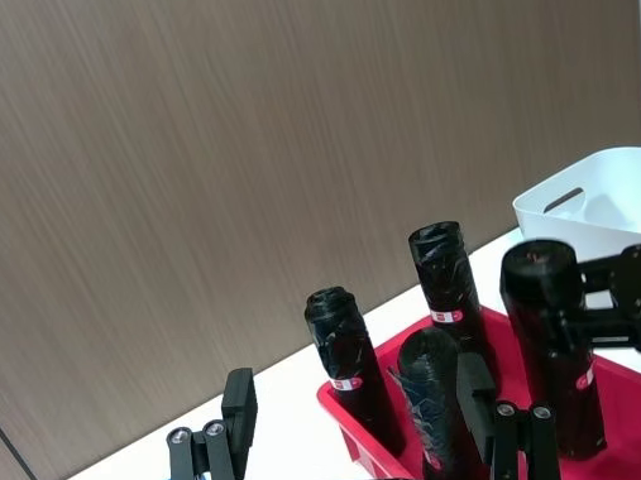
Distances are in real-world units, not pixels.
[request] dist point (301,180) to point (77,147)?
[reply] approximately 23.4 cm
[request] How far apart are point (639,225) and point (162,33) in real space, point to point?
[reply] approximately 59.9 cm
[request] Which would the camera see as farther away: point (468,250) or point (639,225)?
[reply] point (468,250)
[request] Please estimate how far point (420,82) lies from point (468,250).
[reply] approximately 24.9 cm
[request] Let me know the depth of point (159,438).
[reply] approximately 55.7 cm
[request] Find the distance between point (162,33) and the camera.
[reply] approximately 48.4 cm
